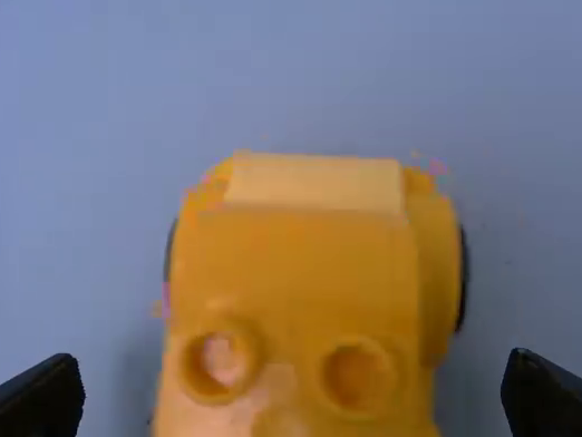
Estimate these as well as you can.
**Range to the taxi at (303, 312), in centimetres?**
6.9 cm

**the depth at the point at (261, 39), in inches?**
5.3 in

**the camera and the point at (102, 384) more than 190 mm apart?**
No

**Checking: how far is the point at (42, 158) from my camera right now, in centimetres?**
13.3 cm

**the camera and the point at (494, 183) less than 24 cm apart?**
Yes

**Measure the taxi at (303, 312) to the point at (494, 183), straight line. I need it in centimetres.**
7.5 cm

